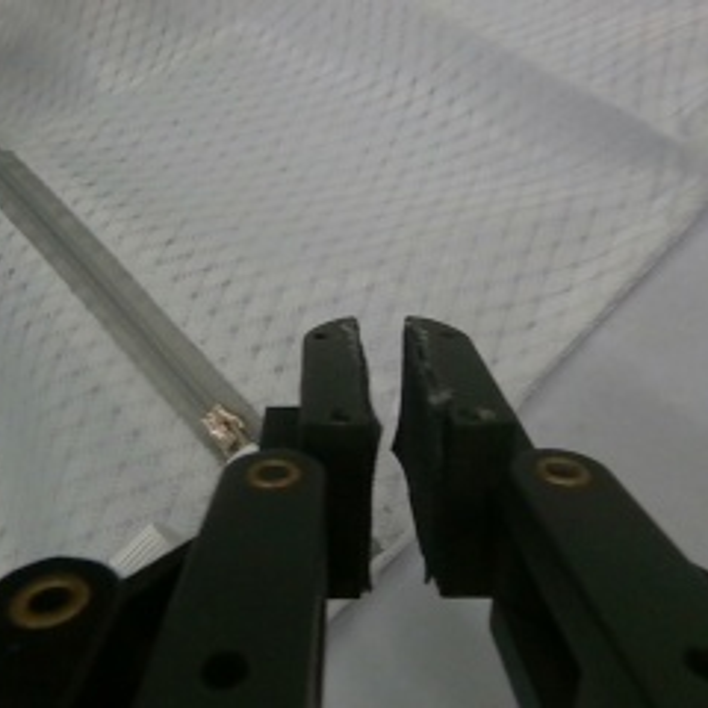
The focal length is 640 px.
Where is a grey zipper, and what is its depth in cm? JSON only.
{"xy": [213, 405], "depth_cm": 16.1}
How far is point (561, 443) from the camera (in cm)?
13.8
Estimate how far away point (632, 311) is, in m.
0.147
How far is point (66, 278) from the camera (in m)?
0.192
